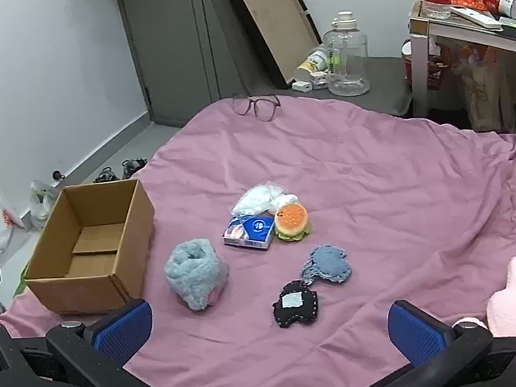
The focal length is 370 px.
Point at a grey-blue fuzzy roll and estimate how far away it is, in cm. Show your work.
Location: (196, 271)
Edges: (176, 246), (217, 299)
Span in the image = √((217 - 176)² + (299 - 246)²) = 67 px
Actual span ≈ 9.2 cm
Depth = focal length × actual span / span in the image = 370 × 9.2 / 67 = 50.8 cm
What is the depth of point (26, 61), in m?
1.217
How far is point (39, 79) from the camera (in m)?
1.300
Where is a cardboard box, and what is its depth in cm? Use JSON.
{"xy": [88, 261], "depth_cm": 57.9}
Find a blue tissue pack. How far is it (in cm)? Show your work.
Location: (248, 231)
Edges: (227, 227), (273, 233)
Span in the image = √((273 - 227)² + (233 - 227)²) = 46 px
Actual span ≈ 7.4 cm
Depth = focal length × actual span / span in the image = 370 × 7.4 / 46 = 59.5 cm
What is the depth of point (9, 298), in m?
1.127
